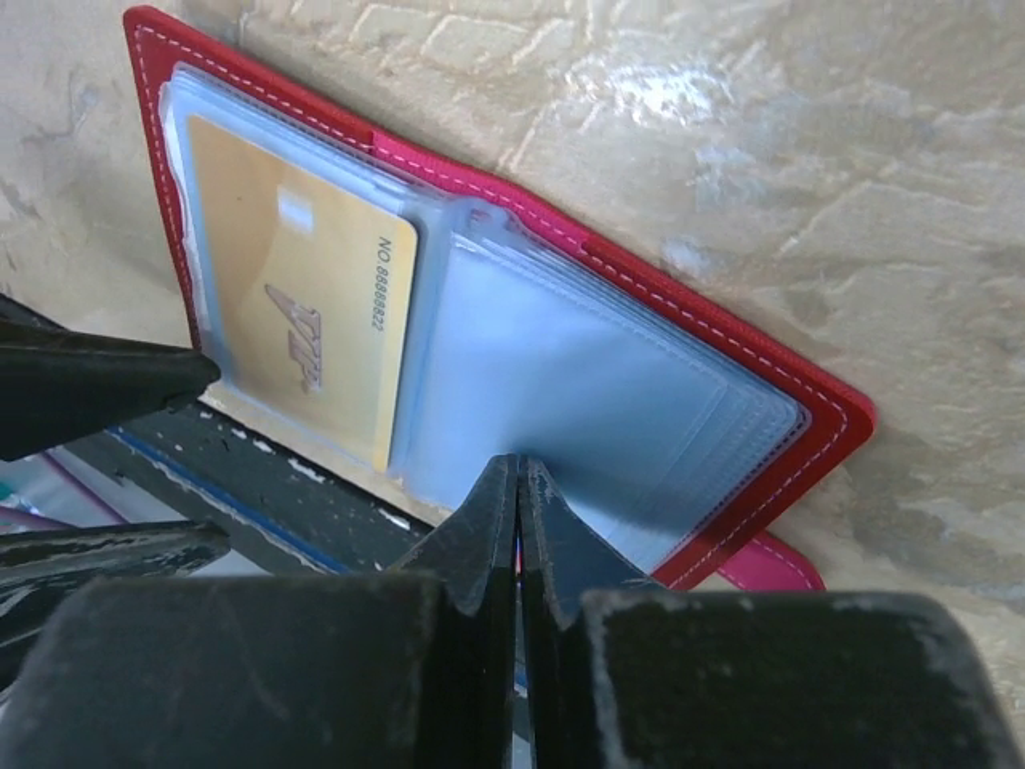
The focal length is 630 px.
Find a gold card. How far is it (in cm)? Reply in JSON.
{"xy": [311, 263], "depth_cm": 13.8}
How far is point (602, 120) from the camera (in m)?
0.099
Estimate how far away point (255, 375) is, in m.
0.182
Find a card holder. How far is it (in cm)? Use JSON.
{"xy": [550, 345], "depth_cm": 12.2}
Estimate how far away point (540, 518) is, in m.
0.101
